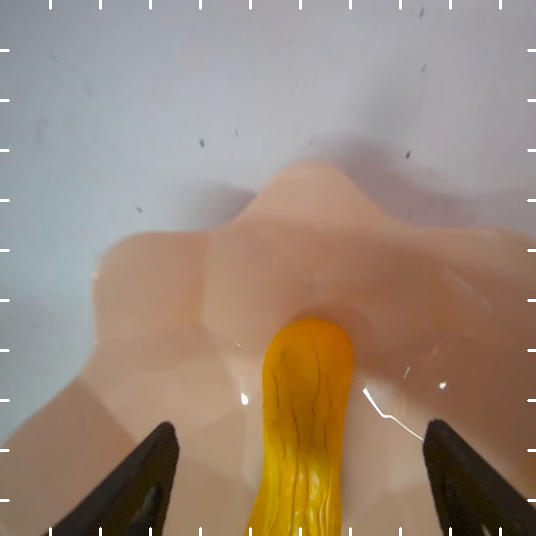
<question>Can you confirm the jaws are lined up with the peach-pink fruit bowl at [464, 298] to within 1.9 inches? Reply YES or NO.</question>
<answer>NO</answer>
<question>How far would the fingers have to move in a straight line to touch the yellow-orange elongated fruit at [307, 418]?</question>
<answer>1.5 inches</answer>
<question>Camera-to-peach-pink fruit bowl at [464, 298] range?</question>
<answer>5.4 inches</answer>
